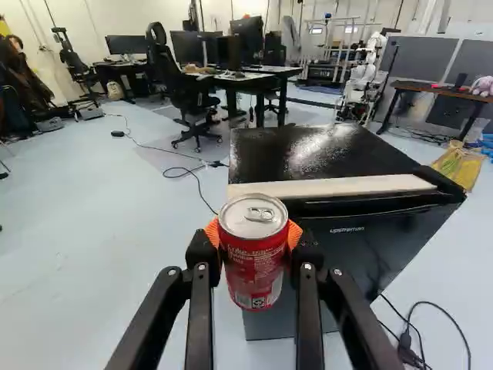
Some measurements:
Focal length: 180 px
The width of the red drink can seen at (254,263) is 1.7 inches.
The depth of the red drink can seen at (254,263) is 5.5 inches.
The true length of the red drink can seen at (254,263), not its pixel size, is 4.3 inches.
